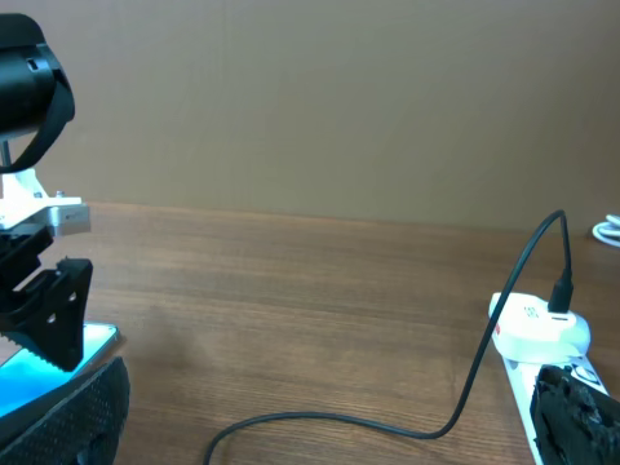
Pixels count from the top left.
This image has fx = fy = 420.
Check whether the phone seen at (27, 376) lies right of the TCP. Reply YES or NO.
NO
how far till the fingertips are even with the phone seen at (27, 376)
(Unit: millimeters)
178
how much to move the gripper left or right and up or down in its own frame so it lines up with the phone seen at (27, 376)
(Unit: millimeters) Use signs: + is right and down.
-243, 170
